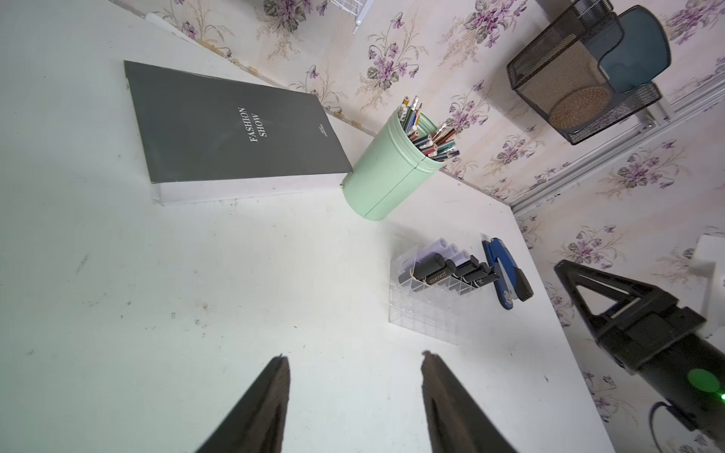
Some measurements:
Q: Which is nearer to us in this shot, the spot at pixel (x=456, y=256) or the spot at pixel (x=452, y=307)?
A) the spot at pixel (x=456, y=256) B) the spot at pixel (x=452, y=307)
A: A)
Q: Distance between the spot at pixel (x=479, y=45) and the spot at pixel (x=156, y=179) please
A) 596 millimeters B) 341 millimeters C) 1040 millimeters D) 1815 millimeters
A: A)
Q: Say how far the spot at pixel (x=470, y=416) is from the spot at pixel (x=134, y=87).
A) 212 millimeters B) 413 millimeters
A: B)
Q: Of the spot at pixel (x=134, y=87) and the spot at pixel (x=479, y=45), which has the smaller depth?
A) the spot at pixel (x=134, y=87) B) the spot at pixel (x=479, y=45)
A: A)
